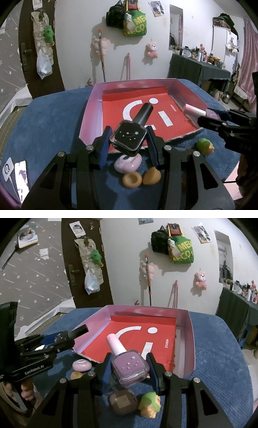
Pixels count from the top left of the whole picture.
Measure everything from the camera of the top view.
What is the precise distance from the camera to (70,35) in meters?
0.964

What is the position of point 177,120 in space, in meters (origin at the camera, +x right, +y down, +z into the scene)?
(0.147, 0.050, 0.268)

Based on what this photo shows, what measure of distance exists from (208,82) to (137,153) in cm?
223.7

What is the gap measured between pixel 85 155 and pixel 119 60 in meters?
1.456

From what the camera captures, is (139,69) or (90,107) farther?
(139,69)

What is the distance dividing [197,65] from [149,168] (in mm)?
1324

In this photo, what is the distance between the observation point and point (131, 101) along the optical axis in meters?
0.348

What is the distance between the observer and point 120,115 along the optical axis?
0.294 meters

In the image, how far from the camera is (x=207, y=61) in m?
1.254

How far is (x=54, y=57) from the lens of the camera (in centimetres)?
98.0

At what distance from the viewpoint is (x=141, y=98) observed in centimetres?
36.0

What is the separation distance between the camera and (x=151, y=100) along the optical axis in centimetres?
35.3

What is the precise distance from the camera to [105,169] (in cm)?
16.4

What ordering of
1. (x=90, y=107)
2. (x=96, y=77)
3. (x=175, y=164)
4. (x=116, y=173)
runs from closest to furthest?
(x=175, y=164) → (x=116, y=173) → (x=90, y=107) → (x=96, y=77)

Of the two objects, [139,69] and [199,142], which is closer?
[199,142]

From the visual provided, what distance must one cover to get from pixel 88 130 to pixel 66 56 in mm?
1434

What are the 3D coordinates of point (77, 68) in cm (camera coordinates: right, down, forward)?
(-75.3, -52.1, 127.7)
